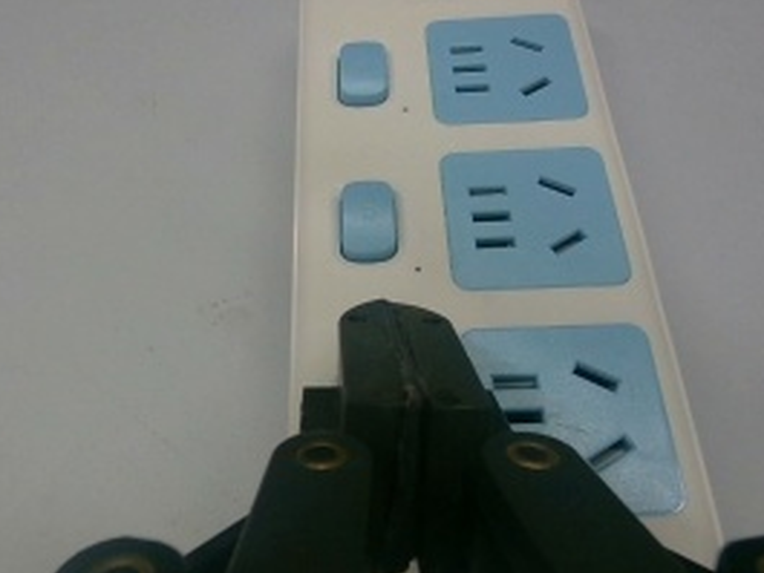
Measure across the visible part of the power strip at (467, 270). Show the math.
Real size ≈ 6.9 cm
Endpoints: (295, 270), (653, 270)
Size in pixels = 653 − 295 = 358 px
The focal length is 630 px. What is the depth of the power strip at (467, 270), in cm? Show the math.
Distance = focal length × real size ÷ size in pixels = 630 × 6.9 ÷ 358 = 12.1 cm
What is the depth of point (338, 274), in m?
0.125
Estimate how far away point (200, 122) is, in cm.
18.5
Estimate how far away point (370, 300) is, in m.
0.120
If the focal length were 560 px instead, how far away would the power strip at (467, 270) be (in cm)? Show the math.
Distance = focal length × real size ÷ size in pixels = 560 × 6.9 ÷ 358 = 10.8 cm
